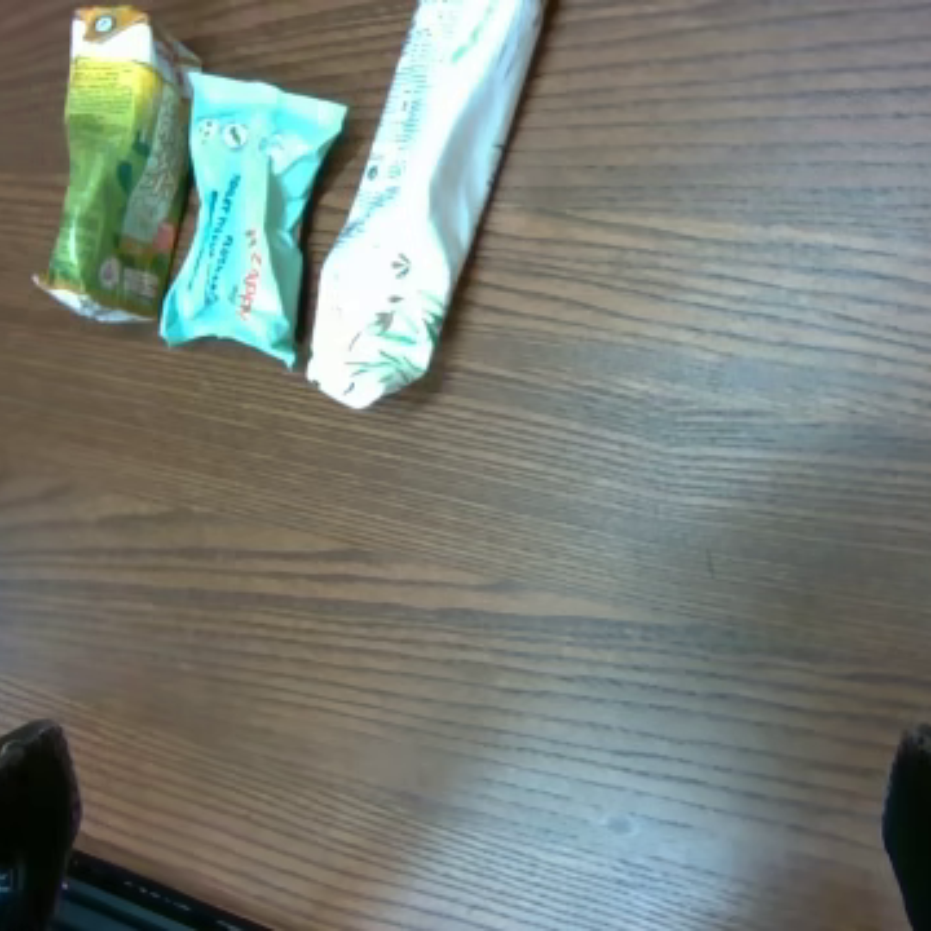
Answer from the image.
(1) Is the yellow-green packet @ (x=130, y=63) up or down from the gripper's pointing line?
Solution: Up
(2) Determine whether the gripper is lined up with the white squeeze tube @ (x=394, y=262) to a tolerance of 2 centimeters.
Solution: No
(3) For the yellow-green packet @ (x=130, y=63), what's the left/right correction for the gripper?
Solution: Left 15 centimeters
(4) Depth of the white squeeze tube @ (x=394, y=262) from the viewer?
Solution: 35 centimeters
